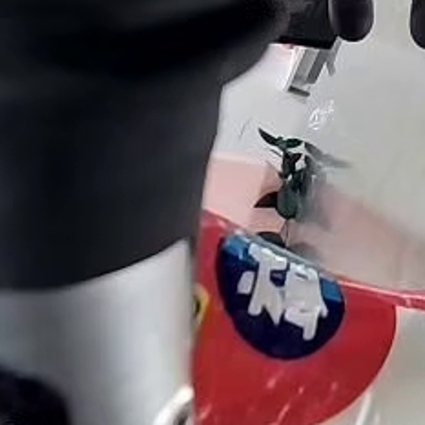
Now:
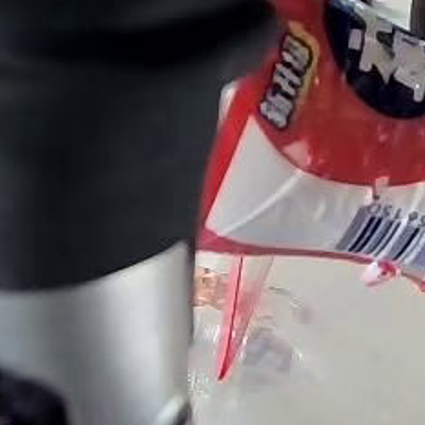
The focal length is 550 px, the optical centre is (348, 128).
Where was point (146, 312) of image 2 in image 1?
on the gripper
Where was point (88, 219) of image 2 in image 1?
on the gripper
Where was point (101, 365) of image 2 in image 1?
on the gripper
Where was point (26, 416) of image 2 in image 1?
on the gripper
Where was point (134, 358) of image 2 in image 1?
on the gripper
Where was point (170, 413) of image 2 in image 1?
on the gripper
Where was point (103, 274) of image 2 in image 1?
on the gripper
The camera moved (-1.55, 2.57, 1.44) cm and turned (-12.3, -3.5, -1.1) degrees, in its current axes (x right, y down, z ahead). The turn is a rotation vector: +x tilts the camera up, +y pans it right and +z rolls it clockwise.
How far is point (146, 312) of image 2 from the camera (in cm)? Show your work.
In image 1: it moves with the camera, so can't triangulate
Estimated depth ≈ 6.9 cm
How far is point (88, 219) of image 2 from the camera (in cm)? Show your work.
In image 1: it moves with the camera, so can't triangulate
Estimated depth ≈ 6.0 cm
